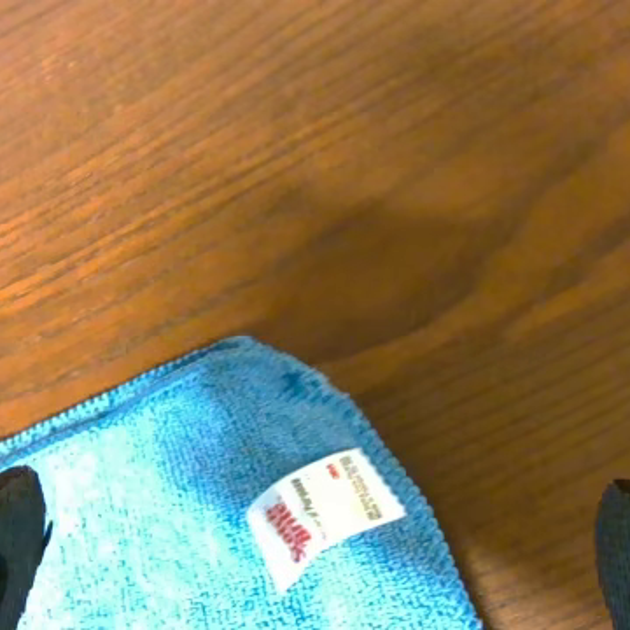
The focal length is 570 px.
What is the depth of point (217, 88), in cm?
19.2
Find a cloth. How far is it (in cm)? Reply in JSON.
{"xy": [156, 461], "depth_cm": 15.2}
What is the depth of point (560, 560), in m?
0.133
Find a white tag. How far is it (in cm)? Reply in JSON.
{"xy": [331, 499], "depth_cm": 13.2}
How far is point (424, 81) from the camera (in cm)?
17.4
